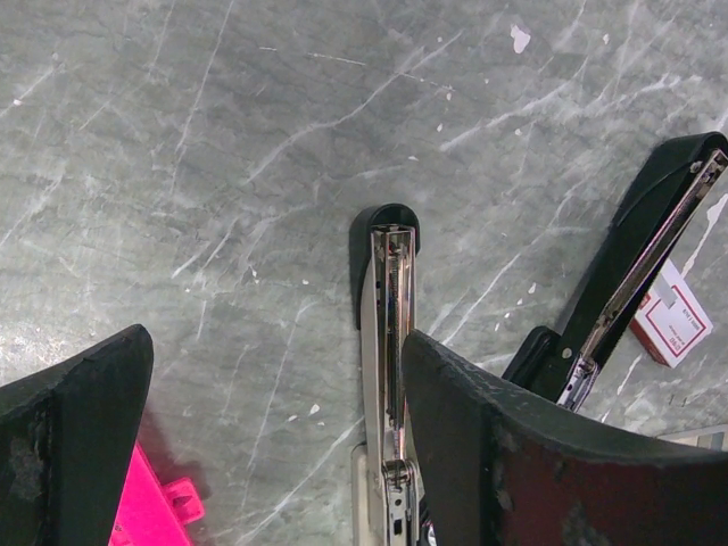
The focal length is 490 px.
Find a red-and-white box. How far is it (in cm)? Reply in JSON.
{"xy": [670, 323], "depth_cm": 30.2}
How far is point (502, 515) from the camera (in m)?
0.08
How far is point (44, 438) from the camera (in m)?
0.09
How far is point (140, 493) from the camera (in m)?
0.24
